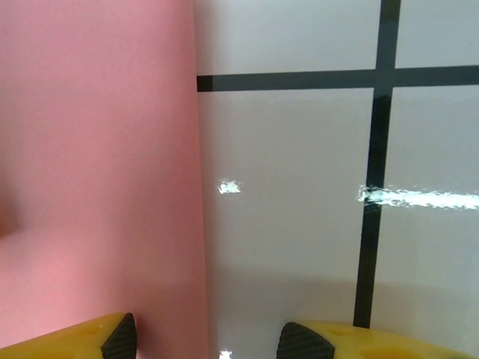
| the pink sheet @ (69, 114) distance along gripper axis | 2.1 centimeters |
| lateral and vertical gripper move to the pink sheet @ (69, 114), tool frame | left 3.9 centimeters, then up 5.5 centimeters |
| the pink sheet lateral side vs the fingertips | left |
